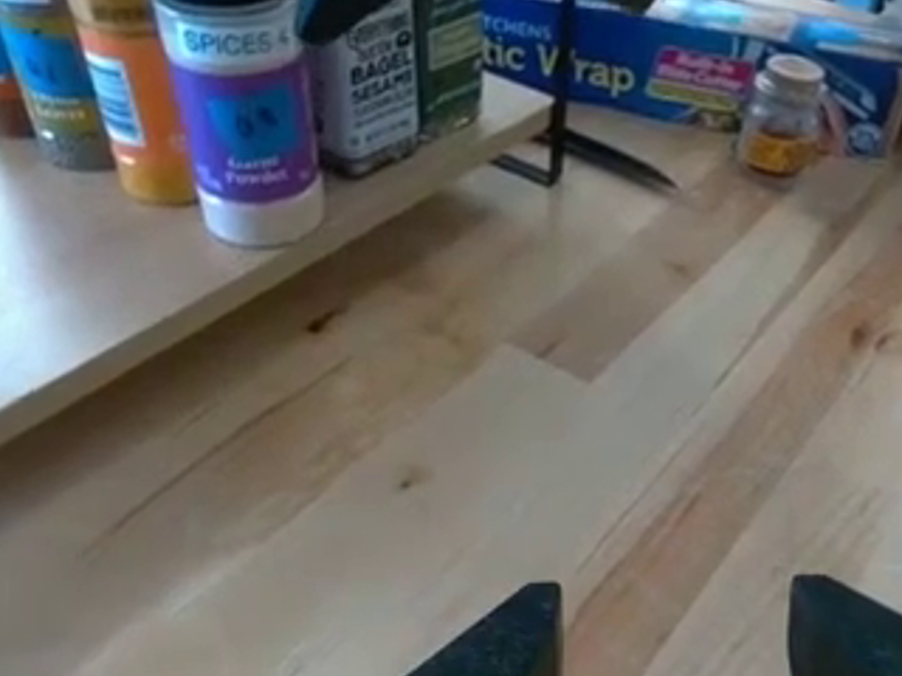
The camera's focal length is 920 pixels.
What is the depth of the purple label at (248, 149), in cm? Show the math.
Actual size ≈ 4.5 cm
Edges: (240, 75), (254, 201)
Apparent size = √((254 - 240)² + (201 - 75)²) = 127 px
Depth = focal length · actual size / apparent size = 920 · 4.5 / 127 = 32.6 cm
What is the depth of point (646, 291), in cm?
42.6
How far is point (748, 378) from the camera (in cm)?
38.9
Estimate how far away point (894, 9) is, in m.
0.540
